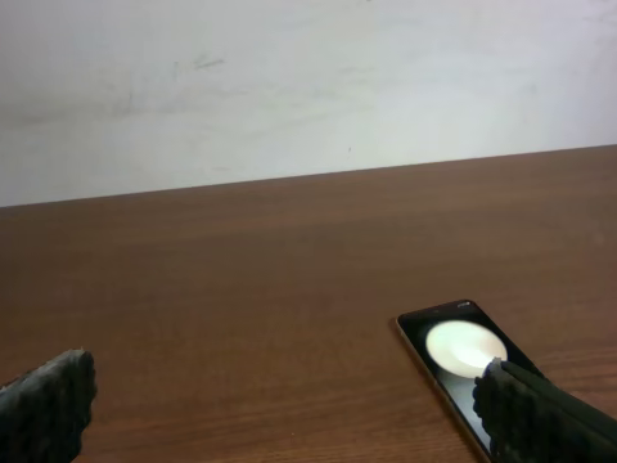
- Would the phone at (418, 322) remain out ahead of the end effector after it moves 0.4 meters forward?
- No
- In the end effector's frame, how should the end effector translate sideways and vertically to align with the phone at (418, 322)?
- Right: 10 centimeters, down: 14 centimeters
